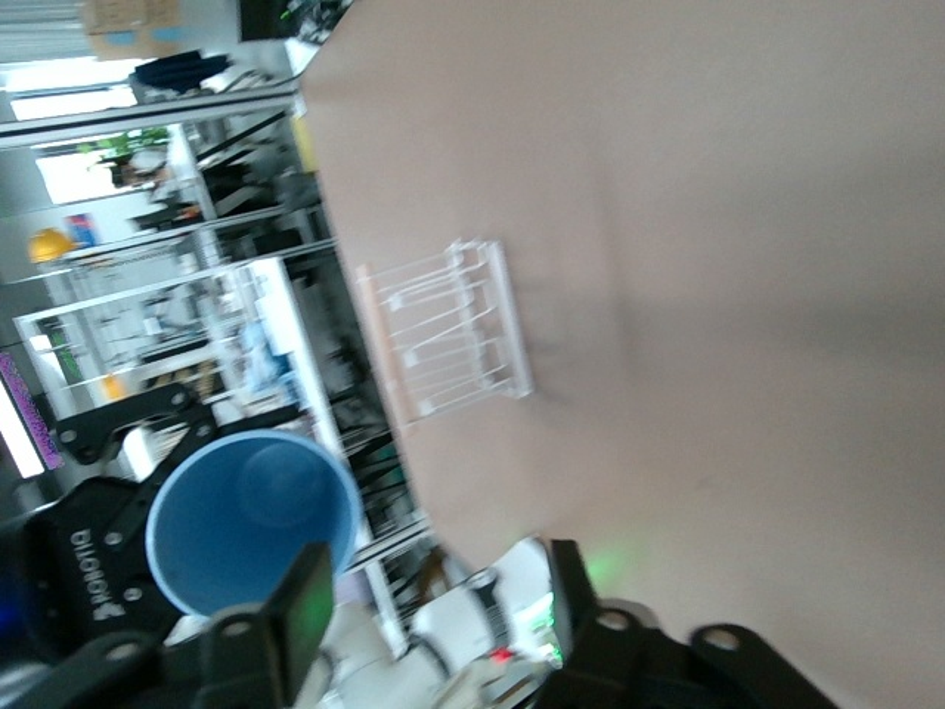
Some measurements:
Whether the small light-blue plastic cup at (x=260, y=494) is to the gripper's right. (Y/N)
N.
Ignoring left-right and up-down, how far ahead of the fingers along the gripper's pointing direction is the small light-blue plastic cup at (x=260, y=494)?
It's 7 cm.
